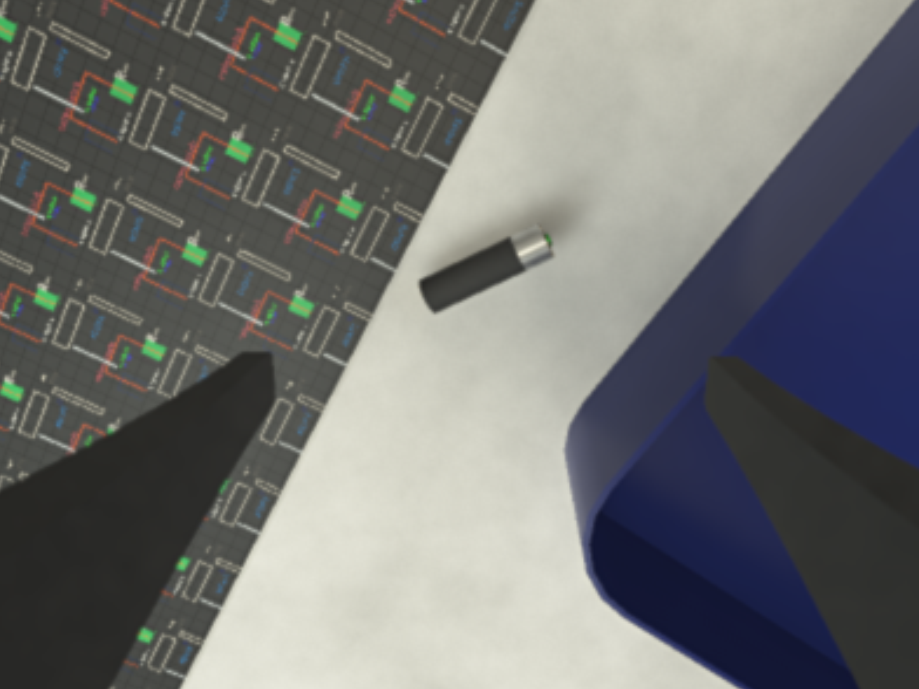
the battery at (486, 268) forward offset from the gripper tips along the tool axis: 9.6 cm.
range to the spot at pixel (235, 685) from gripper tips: 26.3 cm.
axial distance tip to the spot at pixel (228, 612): 11.4 cm.
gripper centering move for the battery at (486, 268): 0.2 cm to the left, 0.1 cm up.
